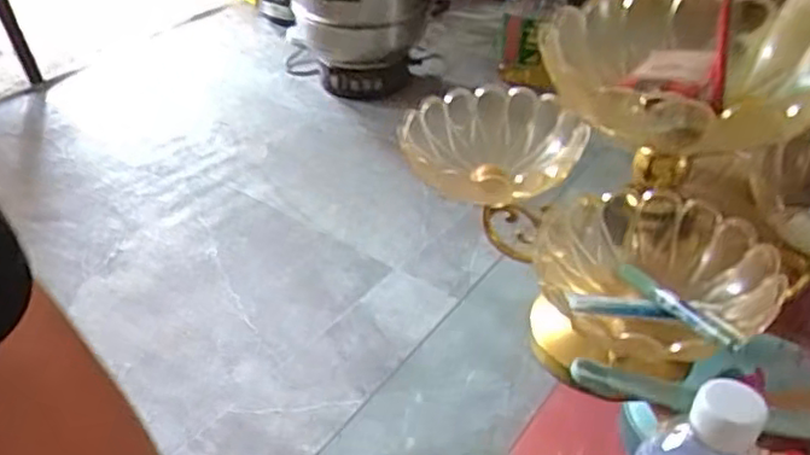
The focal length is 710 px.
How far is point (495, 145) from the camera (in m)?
0.561
